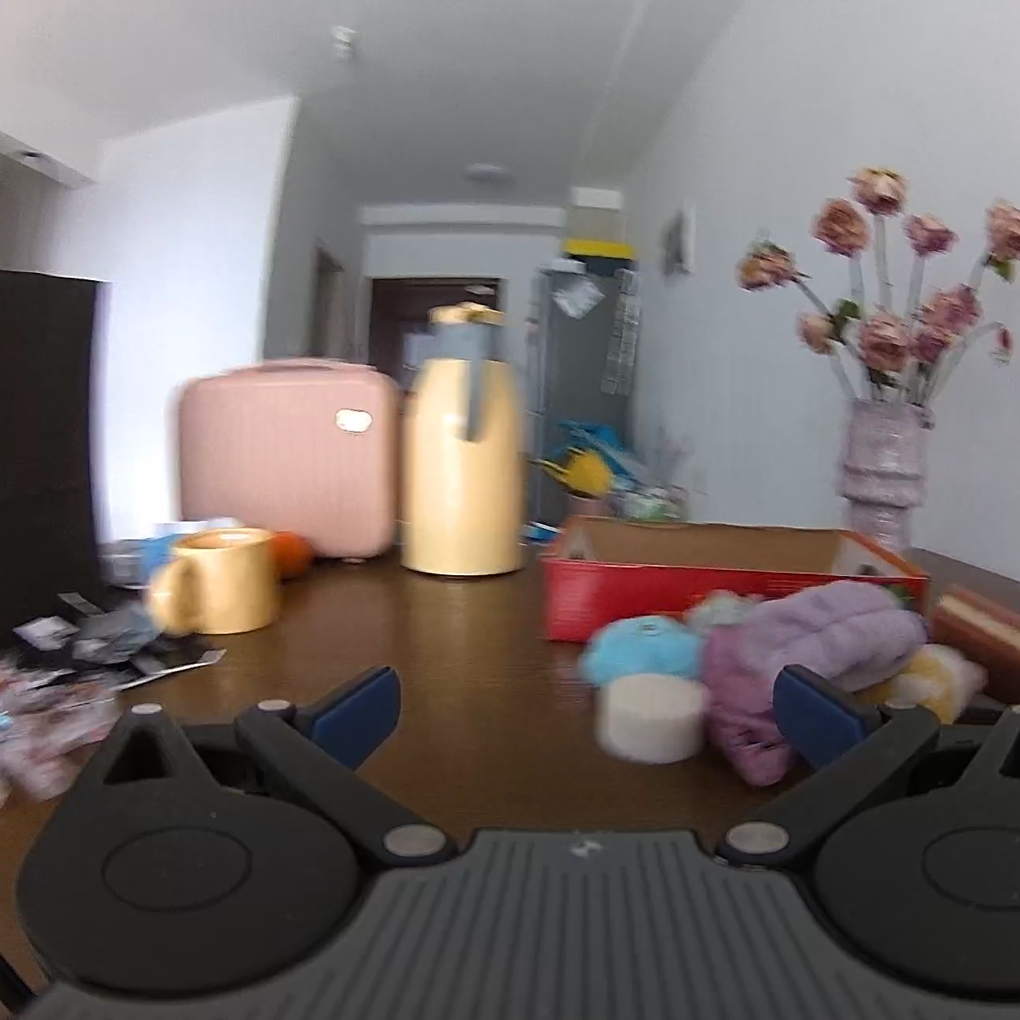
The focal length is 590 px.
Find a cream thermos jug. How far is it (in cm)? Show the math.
Position in the image: (462, 455)
Endpoints: (402, 438), (523, 441)
Span in pixels = √((523 - 402)² + (441 - 438)²) = 121 px
Physical span ≈ 14.1 cm
Distance = focal length × physical span / span in pixels = 590 × 14.1 / 121 = 68.8 cm
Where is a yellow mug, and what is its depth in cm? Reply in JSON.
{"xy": [220, 581], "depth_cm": 41.4}
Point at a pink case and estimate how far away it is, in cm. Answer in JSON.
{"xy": [286, 455], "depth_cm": 62.5}
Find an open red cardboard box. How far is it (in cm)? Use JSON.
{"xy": [592, 604], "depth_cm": 46.0}
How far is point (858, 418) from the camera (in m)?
0.770
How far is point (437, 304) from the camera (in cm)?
456.3
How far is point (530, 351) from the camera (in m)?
4.648
